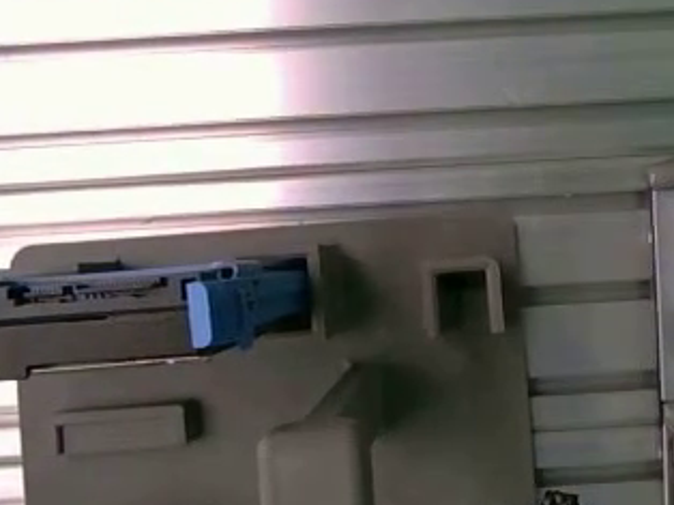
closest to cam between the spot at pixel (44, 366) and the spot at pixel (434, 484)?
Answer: spot at pixel (44, 366)
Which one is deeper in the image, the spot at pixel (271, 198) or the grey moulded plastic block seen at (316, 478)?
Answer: spot at pixel (271, 198)
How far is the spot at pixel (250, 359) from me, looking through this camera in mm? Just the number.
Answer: 378
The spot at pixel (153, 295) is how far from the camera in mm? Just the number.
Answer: 229
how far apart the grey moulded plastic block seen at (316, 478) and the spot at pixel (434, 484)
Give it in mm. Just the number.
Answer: 148
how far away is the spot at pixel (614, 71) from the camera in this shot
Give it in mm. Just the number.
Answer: 361
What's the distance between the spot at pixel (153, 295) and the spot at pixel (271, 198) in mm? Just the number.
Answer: 160
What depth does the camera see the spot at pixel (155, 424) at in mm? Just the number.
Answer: 374
